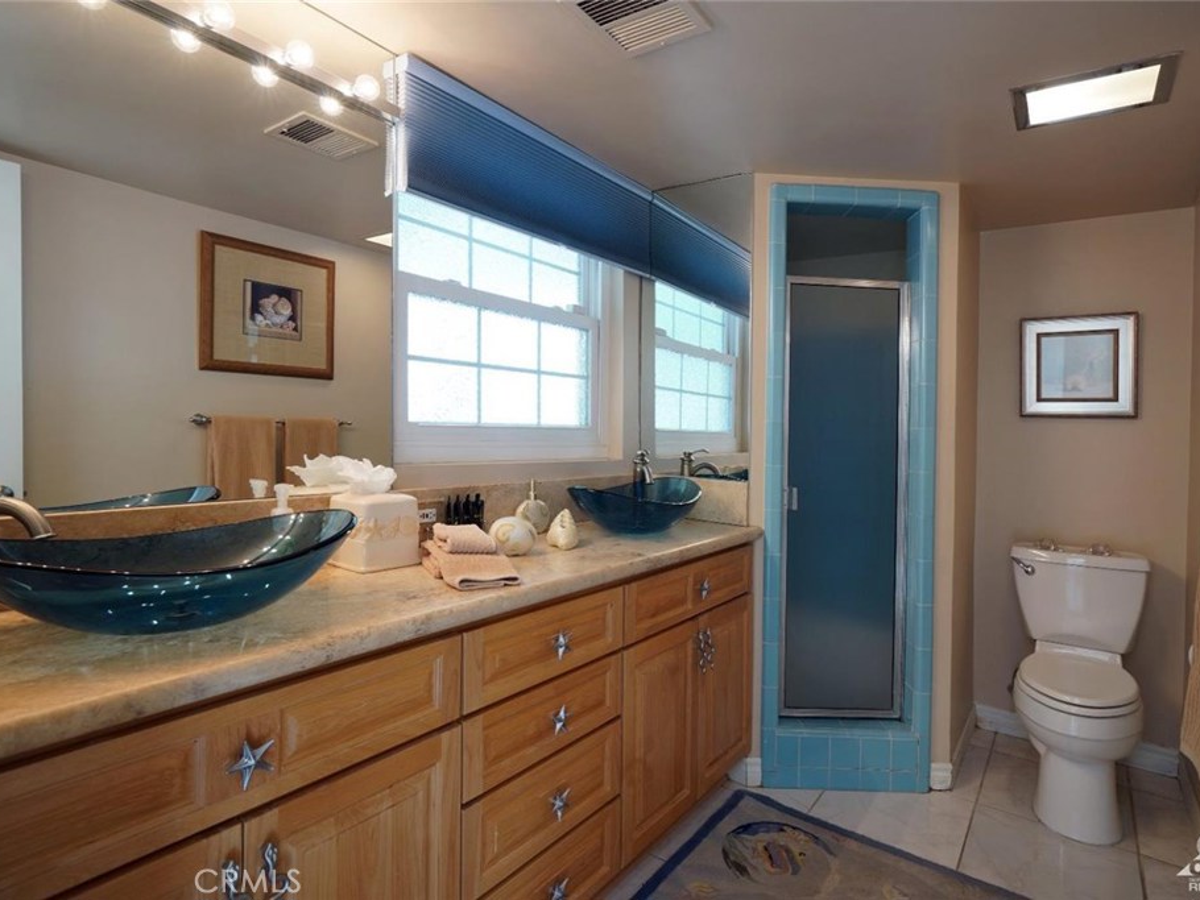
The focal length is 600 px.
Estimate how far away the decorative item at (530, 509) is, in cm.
191.4
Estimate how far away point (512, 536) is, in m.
1.516
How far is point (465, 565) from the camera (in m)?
1.311
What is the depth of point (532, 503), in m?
1.876
